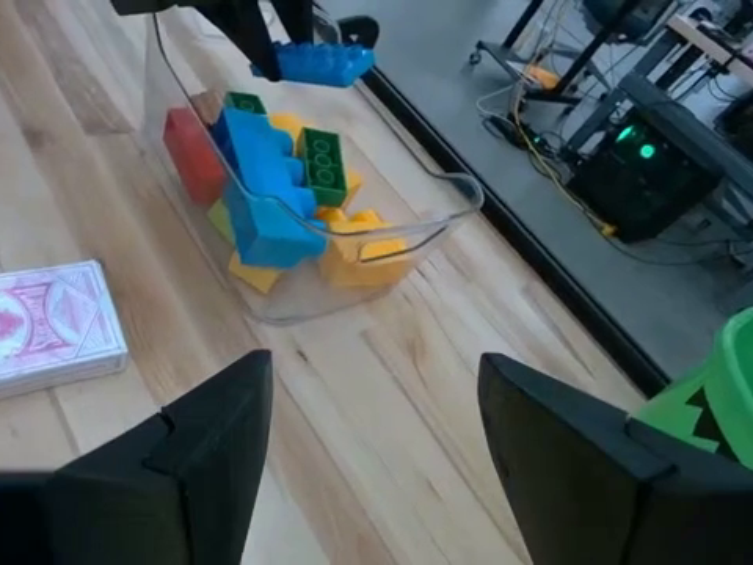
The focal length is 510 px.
Suppose the robot is aiming for the small green brick at (x=320, y=154) but is positioned above the white-and-red card pack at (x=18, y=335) by mistake. To fix this, should it move right or left?
A) left
B) right

B

Drawing a vertical divider line midway between the small green brick at (x=320, y=154) and the white-and-red card pack, which side of it is the small green brick at (x=320, y=154) on, right or left?
A) right
B) left

A

If someone wrongly assumed the small green brick at (x=320, y=154) and the white-and-red card pack were equally far from the camera, would they overestimate or underestimate how big the small green brick at (x=320, y=154) is compared with the white-and-red card pack?
A) overestimate
B) underestimate

B

If objects in the photo were listed from top to bottom, which of the white-and-red card pack or the small green brick at (x=320, y=154) would come later?
A) the small green brick
B) the white-and-red card pack

B

